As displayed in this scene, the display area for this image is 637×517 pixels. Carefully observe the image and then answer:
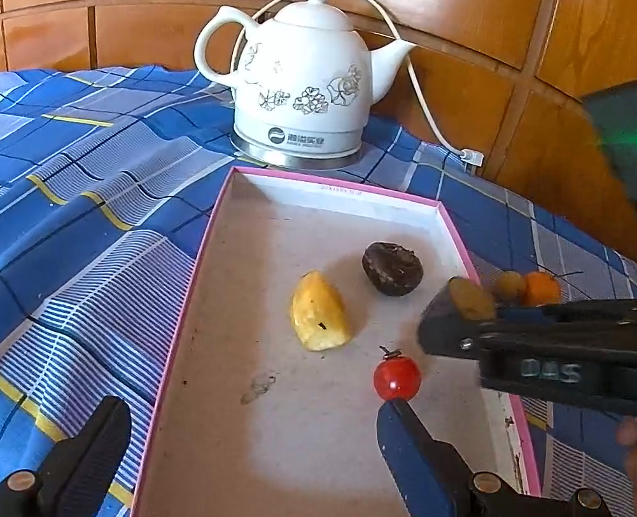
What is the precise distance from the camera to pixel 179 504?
0.139 meters

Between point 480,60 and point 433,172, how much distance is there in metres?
0.186

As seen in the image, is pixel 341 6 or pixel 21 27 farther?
pixel 21 27

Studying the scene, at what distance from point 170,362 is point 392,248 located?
17.2cm

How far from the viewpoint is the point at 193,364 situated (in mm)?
198

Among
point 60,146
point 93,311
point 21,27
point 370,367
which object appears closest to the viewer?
point 93,311

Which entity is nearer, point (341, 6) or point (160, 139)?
point (160, 139)

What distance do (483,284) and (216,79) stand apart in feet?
1.132

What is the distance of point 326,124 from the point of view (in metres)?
0.378

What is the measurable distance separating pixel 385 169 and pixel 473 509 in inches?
16.19

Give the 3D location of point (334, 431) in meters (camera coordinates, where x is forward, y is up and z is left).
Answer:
(0.186, -0.087, -0.010)

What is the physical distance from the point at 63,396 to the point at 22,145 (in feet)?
1.271

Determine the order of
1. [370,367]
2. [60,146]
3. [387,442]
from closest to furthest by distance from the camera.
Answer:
[387,442] < [370,367] < [60,146]

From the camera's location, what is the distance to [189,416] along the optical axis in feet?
0.569

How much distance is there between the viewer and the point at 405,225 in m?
0.345

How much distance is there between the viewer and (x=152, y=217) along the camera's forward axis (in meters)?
0.284

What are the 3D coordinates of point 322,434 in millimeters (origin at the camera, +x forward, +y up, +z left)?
(184, -88, -4)

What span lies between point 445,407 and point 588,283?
1.005ft

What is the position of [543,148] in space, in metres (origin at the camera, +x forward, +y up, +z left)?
(0.481, 0.162, -0.327)

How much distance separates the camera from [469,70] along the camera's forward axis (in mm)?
465

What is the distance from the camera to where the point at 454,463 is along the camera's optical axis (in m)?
0.080

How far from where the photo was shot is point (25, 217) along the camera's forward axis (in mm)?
259

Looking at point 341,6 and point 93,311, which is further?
point 341,6
